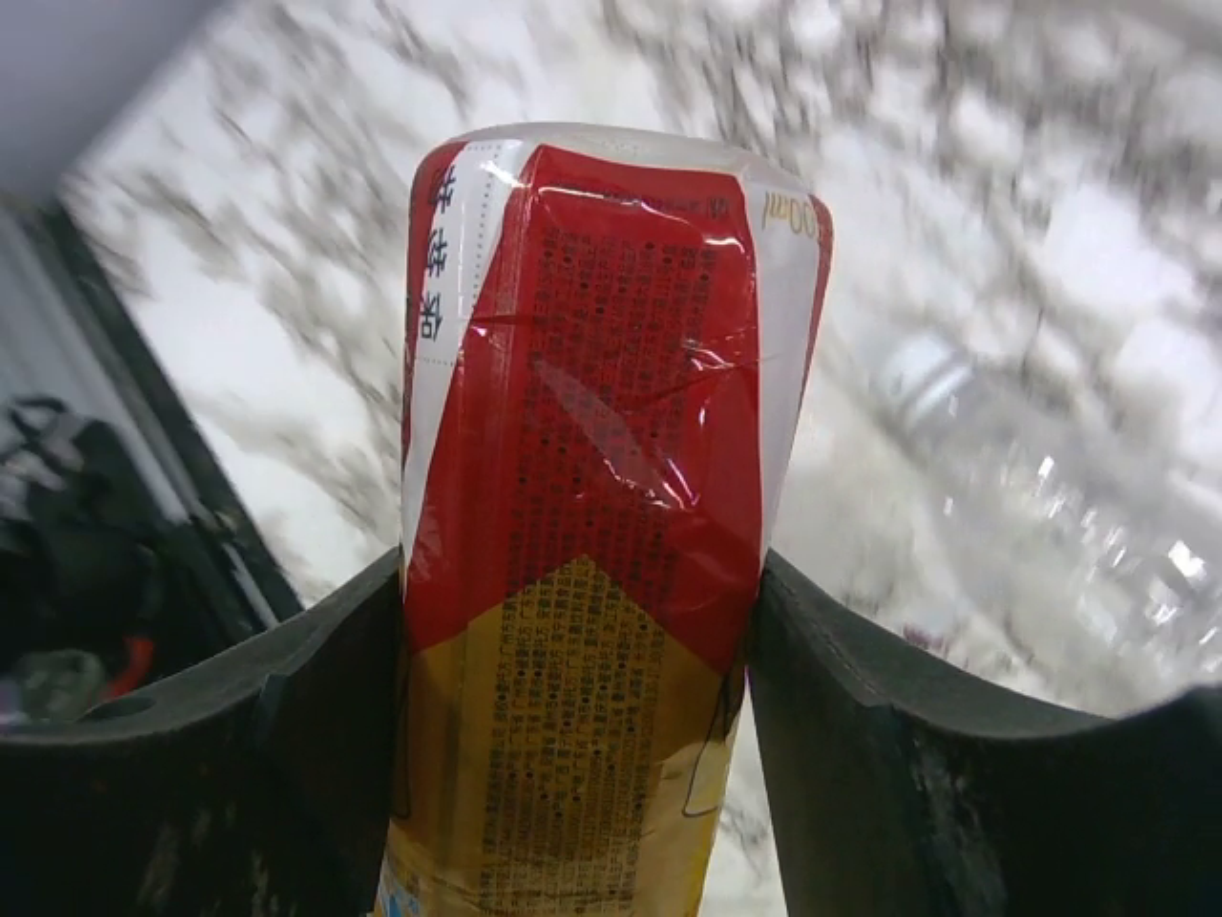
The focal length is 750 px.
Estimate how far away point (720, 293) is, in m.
0.11
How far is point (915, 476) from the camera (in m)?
0.29
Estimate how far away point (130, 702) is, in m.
0.08
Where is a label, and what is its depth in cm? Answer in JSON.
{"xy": [583, 438], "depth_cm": 10.6}
